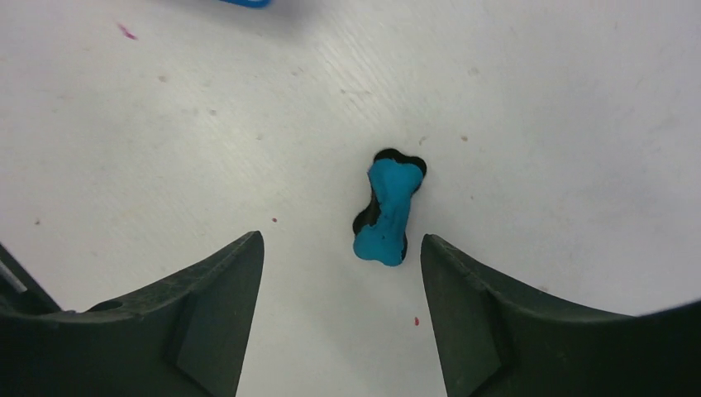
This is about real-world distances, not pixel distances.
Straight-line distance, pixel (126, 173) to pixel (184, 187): 4.7 centimetres.
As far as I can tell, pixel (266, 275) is 27.8 centimetres from the camera.
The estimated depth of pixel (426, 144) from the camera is 25.5 centimetres.
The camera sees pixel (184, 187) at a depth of 27.0 centimetres.
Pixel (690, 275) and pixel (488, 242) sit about 14.9 centimetres from each other.
